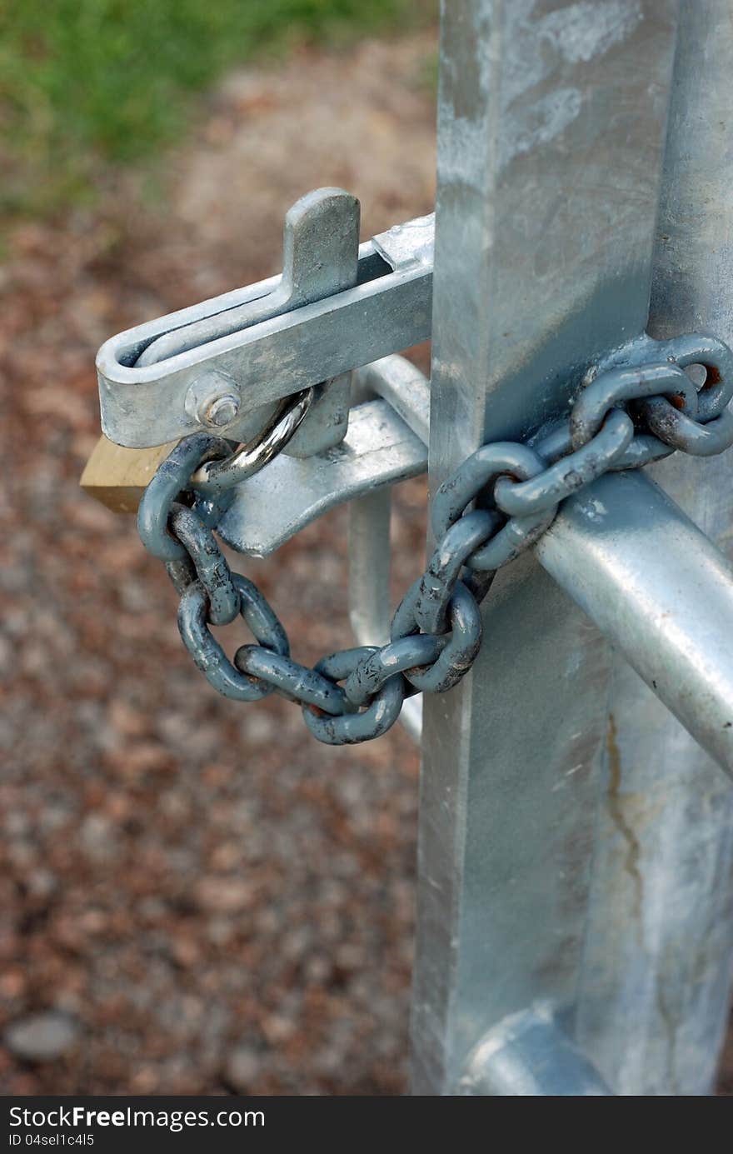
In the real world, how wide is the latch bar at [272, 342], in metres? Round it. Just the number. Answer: 0.04
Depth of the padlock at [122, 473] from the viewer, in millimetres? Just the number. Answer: 859
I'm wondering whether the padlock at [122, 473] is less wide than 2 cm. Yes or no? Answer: no
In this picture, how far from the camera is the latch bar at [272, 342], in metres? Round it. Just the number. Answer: 0.74
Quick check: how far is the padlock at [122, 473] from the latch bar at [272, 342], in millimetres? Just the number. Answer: 142
